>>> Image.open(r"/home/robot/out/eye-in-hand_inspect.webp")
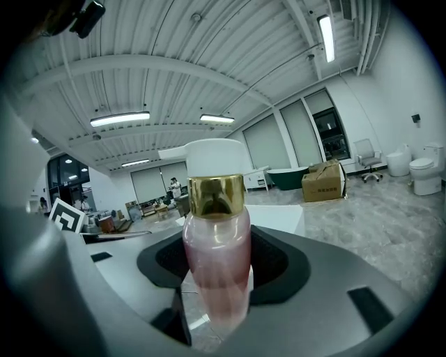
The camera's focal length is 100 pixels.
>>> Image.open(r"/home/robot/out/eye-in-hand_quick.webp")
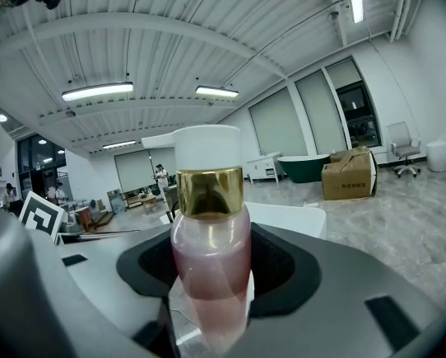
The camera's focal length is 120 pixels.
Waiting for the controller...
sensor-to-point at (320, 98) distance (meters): 2.2
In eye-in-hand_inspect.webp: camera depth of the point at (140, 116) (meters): 1.5
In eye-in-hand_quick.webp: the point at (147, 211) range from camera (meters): 3.9
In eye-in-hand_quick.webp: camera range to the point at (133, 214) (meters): 3.7
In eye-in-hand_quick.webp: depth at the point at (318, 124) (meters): 2.5
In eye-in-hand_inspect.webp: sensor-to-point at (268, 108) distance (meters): 3.0
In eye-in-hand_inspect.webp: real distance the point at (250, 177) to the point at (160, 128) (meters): 3.4
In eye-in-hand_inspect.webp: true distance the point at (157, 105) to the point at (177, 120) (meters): 0.8
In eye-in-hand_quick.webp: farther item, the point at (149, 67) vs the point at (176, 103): point at (176, 103)
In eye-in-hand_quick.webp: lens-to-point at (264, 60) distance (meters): 1.8
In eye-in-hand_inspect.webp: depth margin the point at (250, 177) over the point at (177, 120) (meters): 1.2
